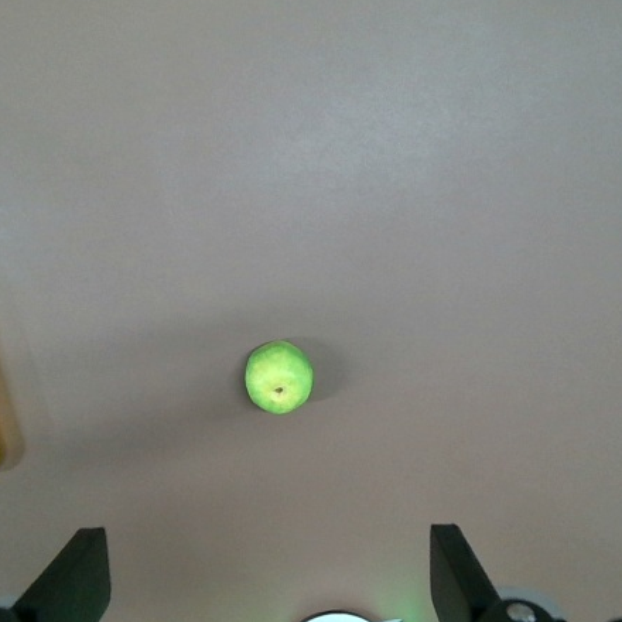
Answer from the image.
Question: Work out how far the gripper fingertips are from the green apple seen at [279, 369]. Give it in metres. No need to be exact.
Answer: I estimate 0.43 metres.

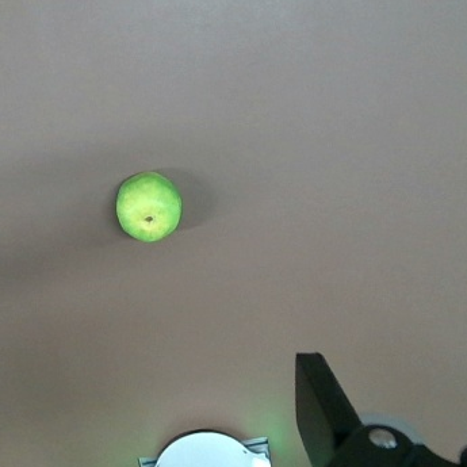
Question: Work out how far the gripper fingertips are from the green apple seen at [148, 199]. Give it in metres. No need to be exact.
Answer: I estimate 0.43 metres.

